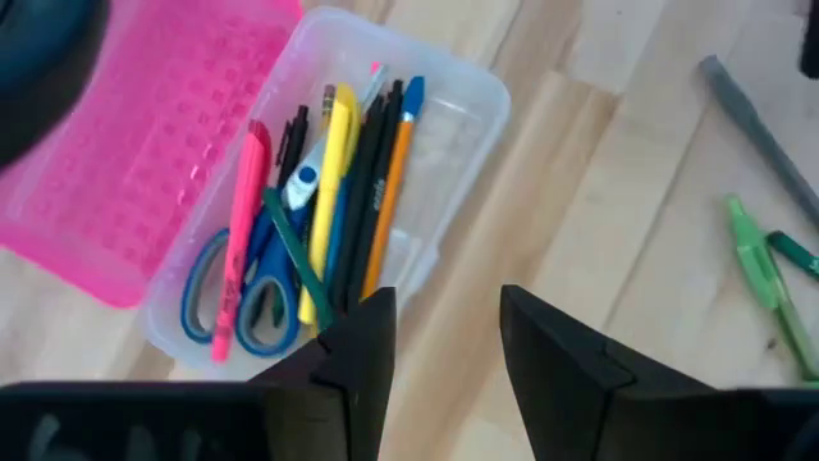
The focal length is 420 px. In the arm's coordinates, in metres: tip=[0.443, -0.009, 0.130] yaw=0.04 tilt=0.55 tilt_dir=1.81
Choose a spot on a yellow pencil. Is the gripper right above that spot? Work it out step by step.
Yellow pencil: pixel (330, 179)
Where the gripper would land: (458, 309)
Error right in the picture: about -0.069 m
Error up in the picture: about 0.072 m
Picture right, in the arm's axes = (cos(yaw), sin(yaw)) = (cos(0.04), sin(0.04)) = (0.999, 0.040)
Picture up, in the arm's axes = (-sin(yaw), cos(yaw)) = (-0.040, 0.999)
Move = error right * picture right + error up * picture up = -0.069 * (0.999, 0.040) + 0.072 * (-0.040, 0.999) = (-0.072, 0.069) m
Goal = tip + move = (0.443, -0.009) + (-0.072, 0.069) = (0.371, 0.060) m
Length of the move = sqrt((-0.072)^2 + 0.069^2) = 0.100 m
Lined up (within 0.02 m)? 0.100 >= 0.02, so no
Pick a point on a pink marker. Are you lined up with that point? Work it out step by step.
Pink marker: pixel (243, 205)
Where the gripper would land: (458, 309)
Error right in the picture: about -0.118 m
Error up in the picture: about 0.057 m
Picture right, in the arm's axes = (cos(yaw), sin(yaw)) = (cos(0.04), sin(0.04)) = (0.999, 0.040)
Picture up, in the arm's axes = (-sin(yaw), cos(yaw)) = (-0.040, 0.999)
Move = error right * picture right + error up * picture up = -0.118 * (0.999, 0.040) + 0.057 * (-0.040, 0.999) = (-0.120, 0.052) m
Goal = tip + move = (0.443, -0.009) + (-0.120, 0.052) = (0.323, 0.043) m
Length of the move = sqrt((-0.120)^2 + 0.052^2) = 0.131 m
Lined up (within 0.02 m)? 0.131 >= 0.02, so no
